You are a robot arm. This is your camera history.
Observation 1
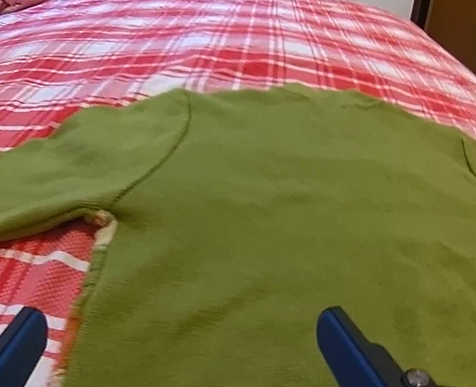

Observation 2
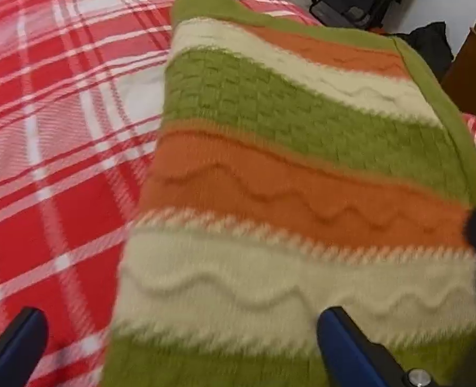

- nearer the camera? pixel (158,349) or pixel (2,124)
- Pixel (158,349) is the nearer one.
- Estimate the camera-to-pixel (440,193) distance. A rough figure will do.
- The camera is 14 cm from pixel (440,193).
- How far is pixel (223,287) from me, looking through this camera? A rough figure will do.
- 10 cm.
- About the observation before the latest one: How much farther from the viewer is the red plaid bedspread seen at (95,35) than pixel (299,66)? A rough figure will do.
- By about 9 cm.
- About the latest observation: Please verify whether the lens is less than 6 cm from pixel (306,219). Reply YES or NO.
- NO
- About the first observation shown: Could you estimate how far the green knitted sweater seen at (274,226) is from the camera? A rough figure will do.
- It's roughly 21 cm from the lens.
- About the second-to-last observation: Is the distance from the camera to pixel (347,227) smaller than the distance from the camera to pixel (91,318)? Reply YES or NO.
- NO
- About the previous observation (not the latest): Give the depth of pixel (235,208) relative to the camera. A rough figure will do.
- Somewhere near 22 cm.
